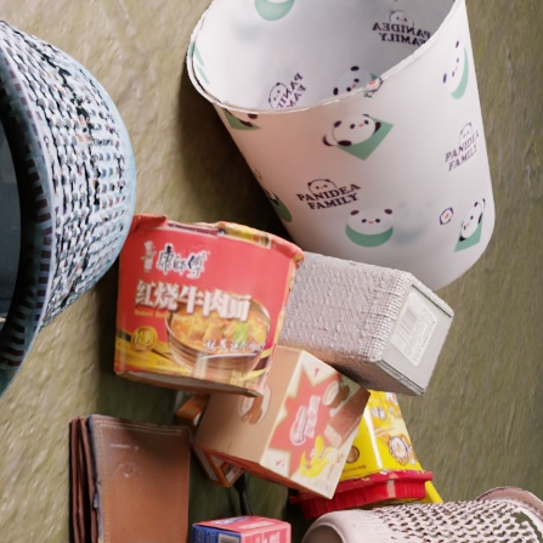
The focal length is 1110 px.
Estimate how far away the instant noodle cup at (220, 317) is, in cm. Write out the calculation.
Edges: (118, 259), (303, 259)
Real size ≈ 13.2 cm
Size in the image = 303 - 118 = 185 px
Depth = focal length × real size / size in the image = 1110 × 13.2 / 185 = 79.2 cm
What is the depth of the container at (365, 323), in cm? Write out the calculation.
Edges: (288, 297), (442, 348)
Real size ≈ 12.9 cm
Size in the image = √((442 - 288)² + (348 - 297)²) = 162 px
Depth = focal length × real size / size in the image = 1110 × 12.9 / 162 = 88.4 cm
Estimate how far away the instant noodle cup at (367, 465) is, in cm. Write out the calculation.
Edges: (289, 498), (439, 498)
Real size ≈ 14.0 cm
Size in the image = 439 - 289 = 150 px
Depth = focal length × real size / size in the image = 1110 × 14.0 / 150 = 103.6 cm
